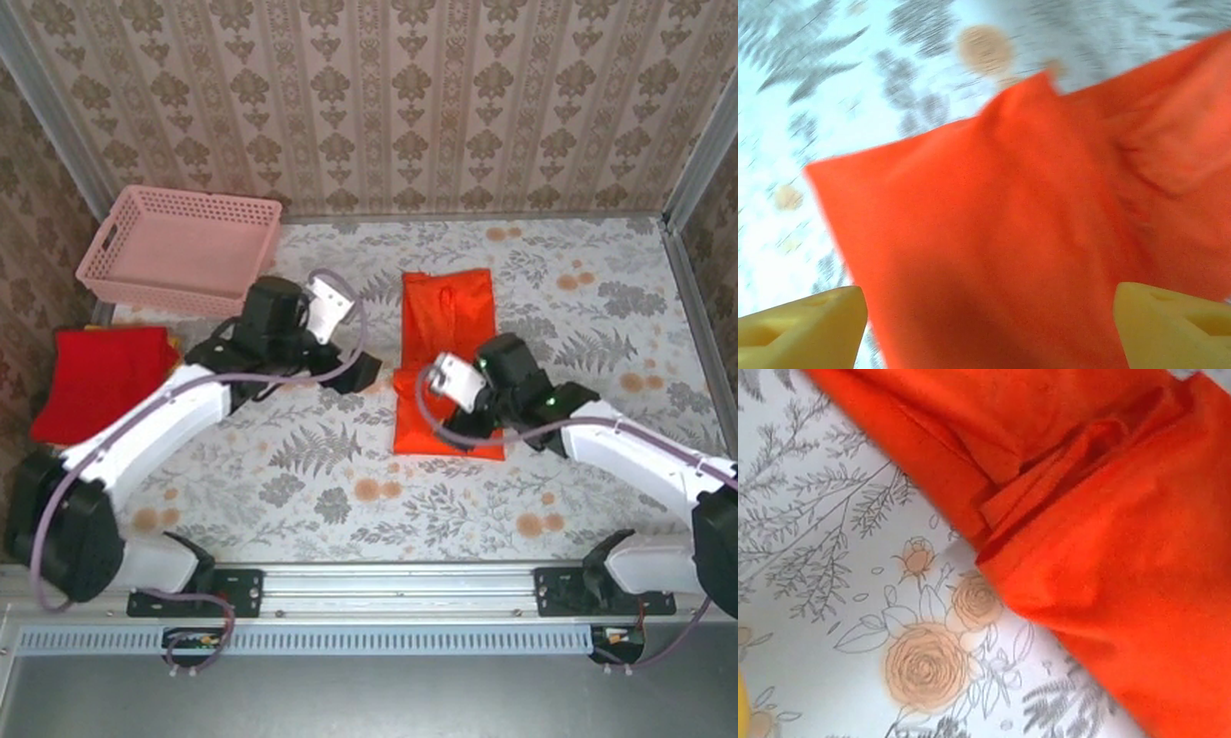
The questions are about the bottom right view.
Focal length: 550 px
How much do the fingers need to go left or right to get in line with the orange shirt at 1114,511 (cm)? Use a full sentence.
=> To be in line with the orange shirt at 1114,511, the fingertips should slide 5 cm right.
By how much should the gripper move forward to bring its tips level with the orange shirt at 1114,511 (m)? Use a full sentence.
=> Along where the gripper points, the separation between its tips and the orange shirt at 1114,511 is 0.18 m.
